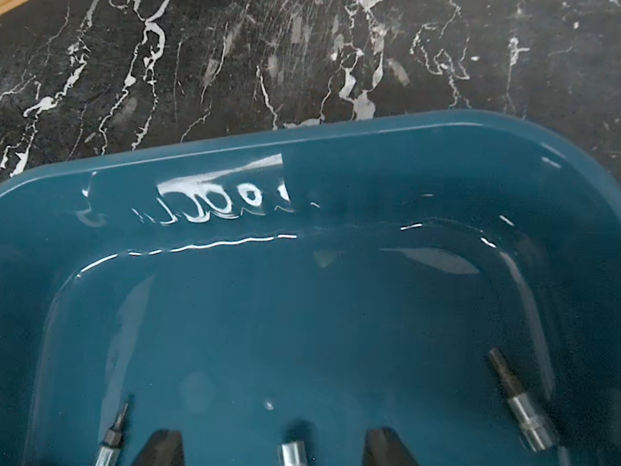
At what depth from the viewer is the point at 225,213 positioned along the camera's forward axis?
20.2cm

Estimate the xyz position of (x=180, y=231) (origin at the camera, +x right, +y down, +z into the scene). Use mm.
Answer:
(-64, -1, 215)

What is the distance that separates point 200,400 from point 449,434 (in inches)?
4.05

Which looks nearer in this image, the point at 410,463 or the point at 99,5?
the point at 410,463

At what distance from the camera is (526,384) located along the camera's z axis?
18.4cm

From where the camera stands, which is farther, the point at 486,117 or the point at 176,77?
the point at 176,77

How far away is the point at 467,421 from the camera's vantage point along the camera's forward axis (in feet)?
0.604

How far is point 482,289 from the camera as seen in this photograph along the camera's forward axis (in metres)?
0.196

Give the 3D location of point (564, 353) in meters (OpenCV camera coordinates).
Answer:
(0.093, 0.041, 0.179)

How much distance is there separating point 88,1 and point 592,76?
0.308m

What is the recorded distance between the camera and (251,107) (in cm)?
24.5

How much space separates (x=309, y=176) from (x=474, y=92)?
10.8 centimetres

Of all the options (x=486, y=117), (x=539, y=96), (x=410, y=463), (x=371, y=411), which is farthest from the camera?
(x=539, y=96)

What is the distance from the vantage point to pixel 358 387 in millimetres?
194

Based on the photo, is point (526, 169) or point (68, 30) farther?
point (68, 30)

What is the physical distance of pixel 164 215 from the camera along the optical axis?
0.662 ft

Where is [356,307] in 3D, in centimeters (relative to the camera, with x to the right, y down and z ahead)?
(1.9, 3.0, 20.3)

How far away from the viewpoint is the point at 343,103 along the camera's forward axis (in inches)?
9.40

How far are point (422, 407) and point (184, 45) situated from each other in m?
0.225

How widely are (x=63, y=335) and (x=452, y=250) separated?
0.615 ft

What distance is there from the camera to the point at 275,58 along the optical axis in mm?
254

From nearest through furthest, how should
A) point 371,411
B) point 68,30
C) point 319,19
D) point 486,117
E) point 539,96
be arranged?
point 486,117 < point 371,411 < point 539,96 < point 319,19 < point 68,30

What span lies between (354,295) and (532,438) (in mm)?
79
